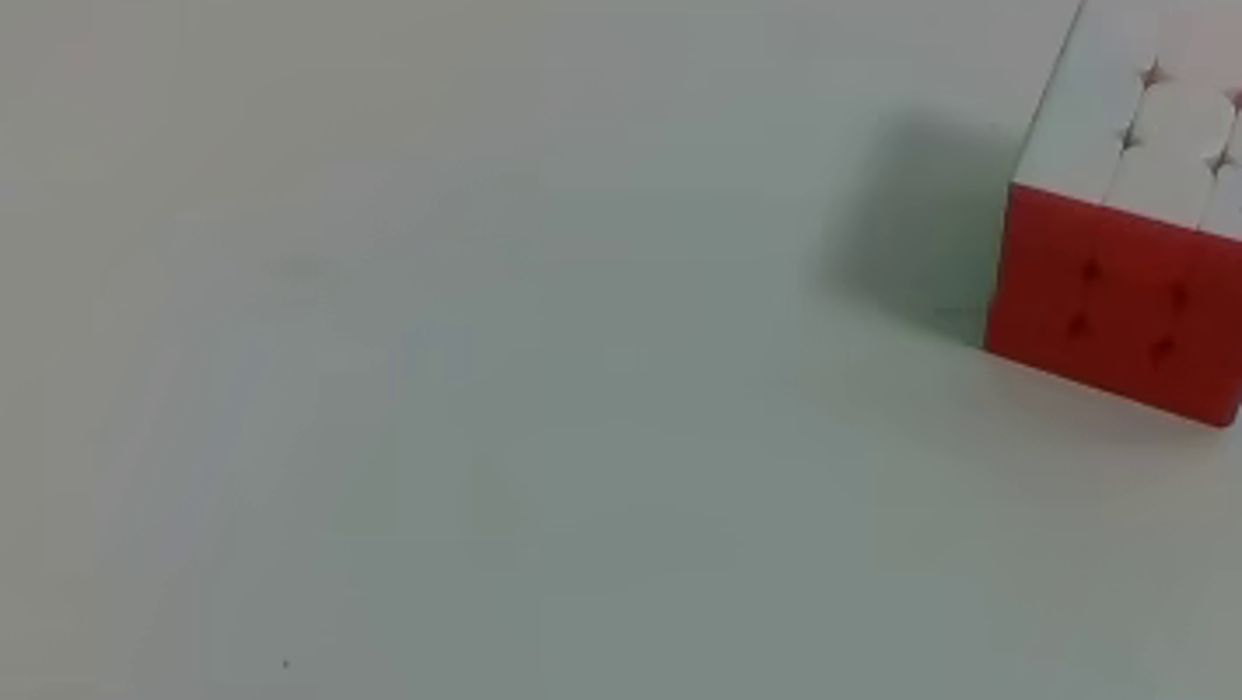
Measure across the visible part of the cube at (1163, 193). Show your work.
Actual size ≈ 7.5 cm
Edge pixels: (1101, 385), (1218, 26)
Size in pixels = √((1218 − 1101)² + (385 − 26)²) = 378 px
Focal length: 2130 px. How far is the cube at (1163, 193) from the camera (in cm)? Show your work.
Distance = focal length × actual size / size in pixels = 2130 × 7.5 / 378 = 42.3 cm
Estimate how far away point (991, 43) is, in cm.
49.6
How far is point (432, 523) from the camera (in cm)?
42.6
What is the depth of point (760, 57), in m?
0.494
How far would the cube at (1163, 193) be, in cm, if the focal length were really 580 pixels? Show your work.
Distance = focal length × actual size / size in pixels = 580 × 7.5 / 378 = 11.5 cm
